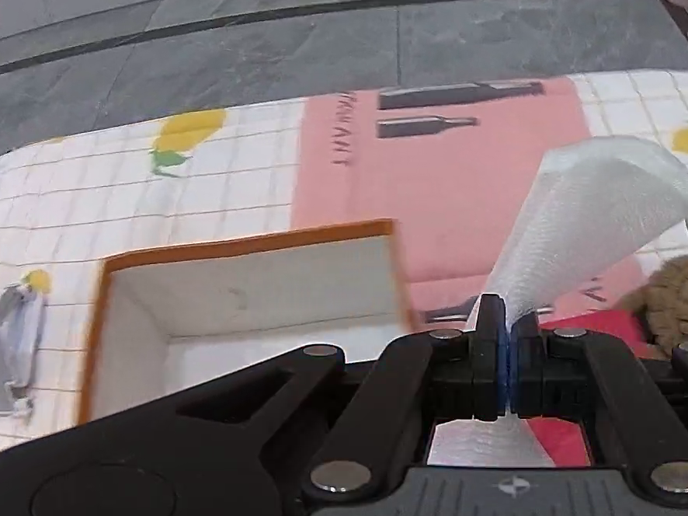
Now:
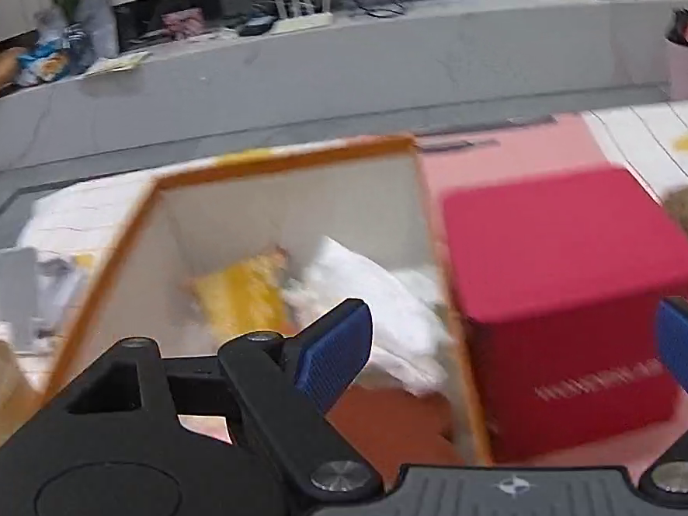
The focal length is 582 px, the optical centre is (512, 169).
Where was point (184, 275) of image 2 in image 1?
[148, 351]
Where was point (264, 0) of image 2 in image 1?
out of view
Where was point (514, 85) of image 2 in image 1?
out of view
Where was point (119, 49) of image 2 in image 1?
out of view
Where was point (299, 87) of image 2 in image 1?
out of view
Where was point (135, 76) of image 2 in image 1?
out of view
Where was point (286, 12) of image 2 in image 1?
out of view
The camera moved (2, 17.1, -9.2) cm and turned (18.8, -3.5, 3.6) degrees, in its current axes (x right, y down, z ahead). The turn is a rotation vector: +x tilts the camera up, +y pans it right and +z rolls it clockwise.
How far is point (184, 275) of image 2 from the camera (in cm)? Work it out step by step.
Same point in image 1: (148, 351)
Lens distortion: too large to triangulate
Depth by eye: about 38.7 cm
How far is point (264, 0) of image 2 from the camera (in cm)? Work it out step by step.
Same point in image 1: out of view, so can't triangulate
Depth by eye: about 185.1 cm
